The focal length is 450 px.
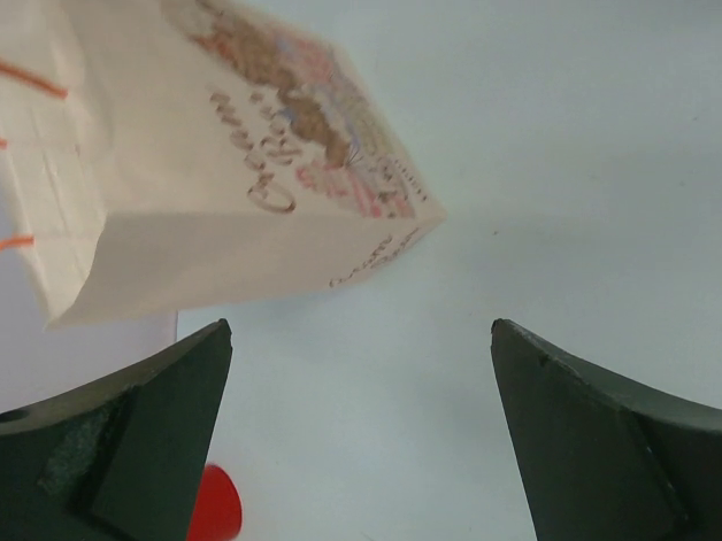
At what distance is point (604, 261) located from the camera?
0.307 meters

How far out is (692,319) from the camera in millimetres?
278

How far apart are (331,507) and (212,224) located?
39.2cm

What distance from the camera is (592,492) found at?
0.083m

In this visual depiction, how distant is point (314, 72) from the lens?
0.363m

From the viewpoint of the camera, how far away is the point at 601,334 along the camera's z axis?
12.25 inches

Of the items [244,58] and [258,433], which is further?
[258,433]

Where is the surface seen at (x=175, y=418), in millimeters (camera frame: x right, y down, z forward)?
(-44, 35, 105)

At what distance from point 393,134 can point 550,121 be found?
0.442ft

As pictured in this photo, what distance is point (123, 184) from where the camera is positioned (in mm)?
188

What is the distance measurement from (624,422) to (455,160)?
0.323 metres

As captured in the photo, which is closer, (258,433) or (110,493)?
(110,493)

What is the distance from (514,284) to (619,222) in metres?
0.085

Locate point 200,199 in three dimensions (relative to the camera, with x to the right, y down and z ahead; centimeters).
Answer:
(-7.5, -3.3, 21.1)

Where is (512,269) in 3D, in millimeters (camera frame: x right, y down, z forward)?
(118, -1, 348)

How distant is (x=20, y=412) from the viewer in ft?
0.248

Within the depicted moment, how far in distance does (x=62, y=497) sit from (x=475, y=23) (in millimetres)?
391

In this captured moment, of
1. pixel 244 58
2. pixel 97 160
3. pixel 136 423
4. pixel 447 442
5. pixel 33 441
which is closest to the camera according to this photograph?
pixel 33 441

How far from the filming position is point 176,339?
675 millimetres

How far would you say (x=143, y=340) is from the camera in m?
0.658

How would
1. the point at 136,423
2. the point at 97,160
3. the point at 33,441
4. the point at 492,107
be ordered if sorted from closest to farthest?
the point at 33,441 → the point at 136,423 → the point at 97,160 → the point at 492,107

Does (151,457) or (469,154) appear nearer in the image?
(151,457)

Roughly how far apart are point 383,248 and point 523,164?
124 millimetres
